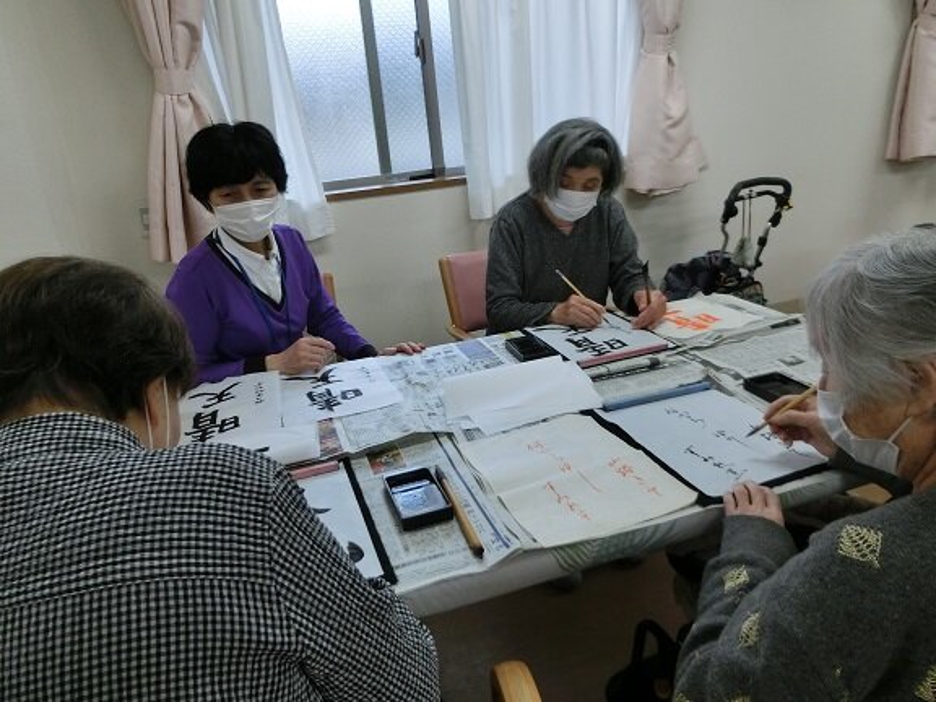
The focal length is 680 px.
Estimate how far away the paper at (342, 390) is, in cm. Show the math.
Edges: (282, 409), (399, 389)
Real span ≈ 26.4 cm
Span in pixels = √((399 − 282)² + (409 − 389)²) = 119 px
Distance from the camera = focal length × real span / span in pixels = 680 × 26.4 / 119 = 150.9 cm
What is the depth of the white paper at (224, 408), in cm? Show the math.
Edges: (181, 417), (281, 399)
Real span ≈ 21.9 cm
Span in pixels = √((281 − 181)² + (417 − 399)²) = 102 px
Distance from the camera = focal length × real span / span in pixels = 680 × 21.9 / 102 = 146.0 cm
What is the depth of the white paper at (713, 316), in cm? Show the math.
Edges: (660, 334), (758, 315)
Real span ≈ 26.6 cm
Span in pixels = √((758 − 660)² + (334 − 315)²) = 100 px
Distance from the camera = focal length × real span / span in pixels = 680 × 26.6 / 100 = 180.9 cm
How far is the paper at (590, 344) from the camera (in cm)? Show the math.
Edges: (526, 330), (671, 344)
Real span ≈ 36.8 cm
Span in pixels = √((671 − 526)² + (344 − 330)²) = 146 px
Distance from the camera = focal length × real span / span in pixels = 680 × 36.8 / 146 = 171.4 cm
